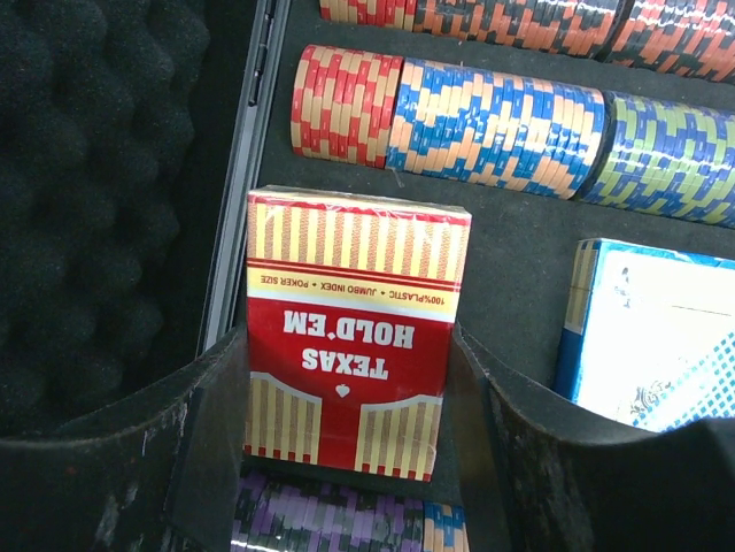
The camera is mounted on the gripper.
How far from the red card deck at pixel 350,289 is the spot at pixel 604,63? Roughly is fine. Say it as you would aloud.
Answer: Twelve centimetres.
Tell me the distance between the blue deck at pixel 655,334 and the spot at pixel 581,104. Roughly is fine. Say it as you would aloud.
Answer: Eight centimetres.
What is the Euclidean distance between the spot at pixel 379,40 and the spot at pixel 666,369? Roughly is fine. Say it as you would aloud.
Answer: Fifteen centimetres.
how far apart the spot at pixel 238,382 and the spot at pixel 188,496
Roughly is fine. Say it as you would aloud.
Answer: Four centimetres.
Find the distance between the red card deck at pixel 350,289 and the camera. Roughly is fine. Say it as you would aloud.
Answer: Thirteen centimetres.
What is the depth value of the blue deck at pixel 655,334? Roughly is fine. Say it as you would aloud.
Answer: Fifteen centimetres.
Does the spot at pixel 379,40 lie beyond 30 centimetres of the camera?
Answer: No.
